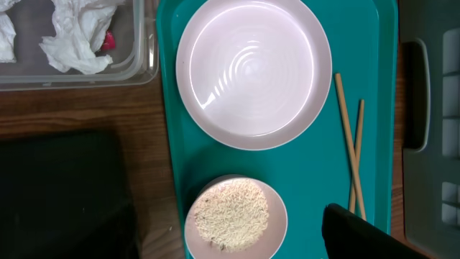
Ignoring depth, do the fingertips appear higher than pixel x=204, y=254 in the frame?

Yes.

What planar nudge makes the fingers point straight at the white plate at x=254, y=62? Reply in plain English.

3 cm right and 2 cm up in the gripper's frame.

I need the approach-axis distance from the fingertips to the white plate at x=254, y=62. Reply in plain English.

That'd be 22 cm.

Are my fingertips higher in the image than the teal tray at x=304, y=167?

No.

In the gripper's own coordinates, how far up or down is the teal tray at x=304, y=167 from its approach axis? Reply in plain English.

The gripper's vertical error to the teal tray at x=304, y=167, expressed in its own frame, is 12 cm down.

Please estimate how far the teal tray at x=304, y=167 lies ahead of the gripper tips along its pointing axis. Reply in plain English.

Approximately 20 cm.

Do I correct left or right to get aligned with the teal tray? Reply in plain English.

I'd say right.

